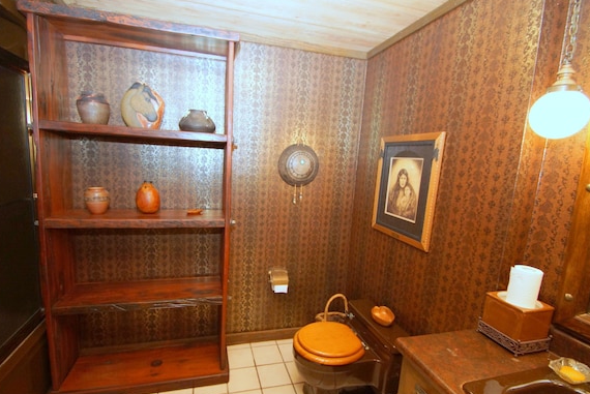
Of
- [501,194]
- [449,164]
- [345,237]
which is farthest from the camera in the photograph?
[345,237]

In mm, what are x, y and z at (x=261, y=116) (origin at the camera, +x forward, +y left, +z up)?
(2198, 258, 606)

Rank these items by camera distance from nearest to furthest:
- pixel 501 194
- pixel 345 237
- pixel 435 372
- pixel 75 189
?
pixel 435 372
pixel 501 194
pixel 75 189
pixel 345 237

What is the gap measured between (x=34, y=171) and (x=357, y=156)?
222 cm

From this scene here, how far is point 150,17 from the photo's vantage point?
6.22 feet

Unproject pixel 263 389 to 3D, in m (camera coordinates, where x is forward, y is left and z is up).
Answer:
(1.91, 0.21, -1.29)

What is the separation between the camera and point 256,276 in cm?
235

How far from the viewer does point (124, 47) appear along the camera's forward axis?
1876 mm

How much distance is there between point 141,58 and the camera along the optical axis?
6.30 ft

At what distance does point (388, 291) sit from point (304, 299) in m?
0.78

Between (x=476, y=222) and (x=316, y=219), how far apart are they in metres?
1.23

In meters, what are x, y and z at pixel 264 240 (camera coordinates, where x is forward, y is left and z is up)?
(2.32, 0.25, -0.35)

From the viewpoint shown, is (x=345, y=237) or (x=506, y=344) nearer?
(x=506, y=344)

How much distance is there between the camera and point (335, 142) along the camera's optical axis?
7.88 feet

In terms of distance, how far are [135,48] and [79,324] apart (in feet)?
6.45

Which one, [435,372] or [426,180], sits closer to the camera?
[435,372]

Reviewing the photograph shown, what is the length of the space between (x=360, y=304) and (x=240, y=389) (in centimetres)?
100

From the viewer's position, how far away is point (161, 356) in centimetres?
207

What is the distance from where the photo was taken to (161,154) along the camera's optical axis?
2.01 metres

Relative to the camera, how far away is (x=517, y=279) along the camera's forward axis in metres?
1.16

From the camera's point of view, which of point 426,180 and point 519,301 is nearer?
point 519,301

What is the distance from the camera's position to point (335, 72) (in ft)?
7.63

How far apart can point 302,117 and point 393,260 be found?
1250 millimetres
